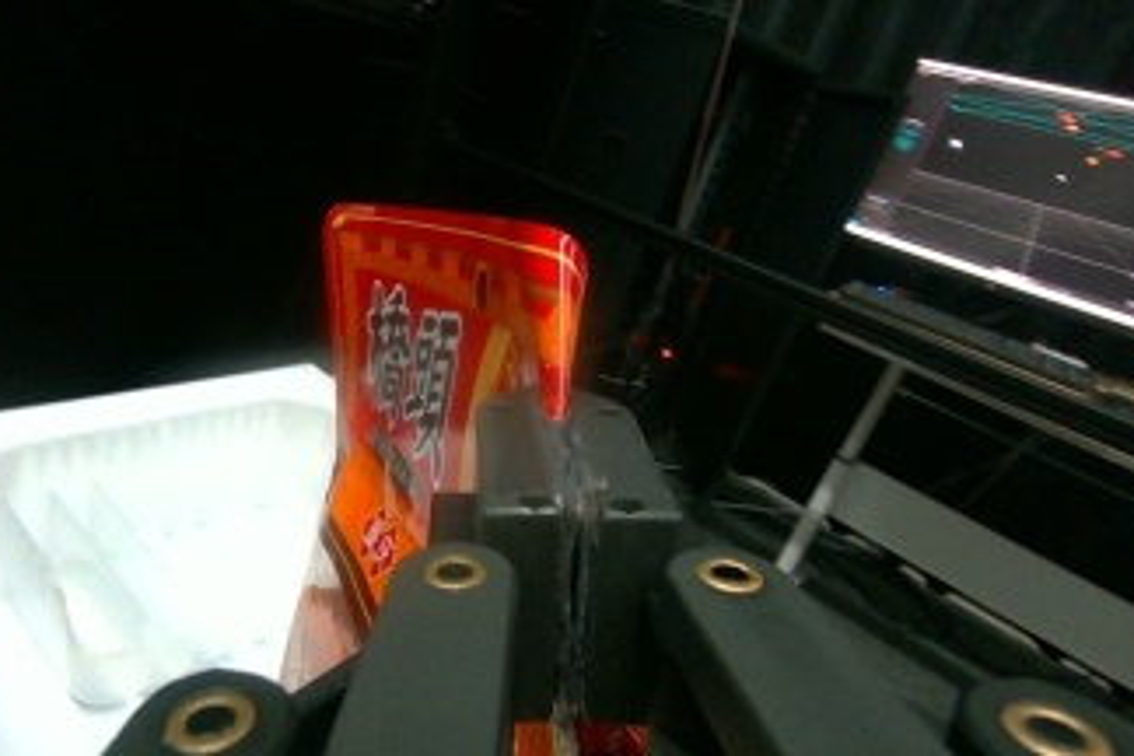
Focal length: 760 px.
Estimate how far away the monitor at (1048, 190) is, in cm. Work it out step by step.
Actual size ≈ 34.8 cm
Edge pixels: (1029, 290), (1069, 88)
Apparent size = sqrt((1069 - 1029)^2 + (290 - 88)^2) = 206 px
Distance from the camera = focal length * actual size / apparent size = 760 * 34.8 / 206 = 128.4 cm
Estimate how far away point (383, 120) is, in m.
1.62
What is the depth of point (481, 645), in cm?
6.2
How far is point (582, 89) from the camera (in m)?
1.69
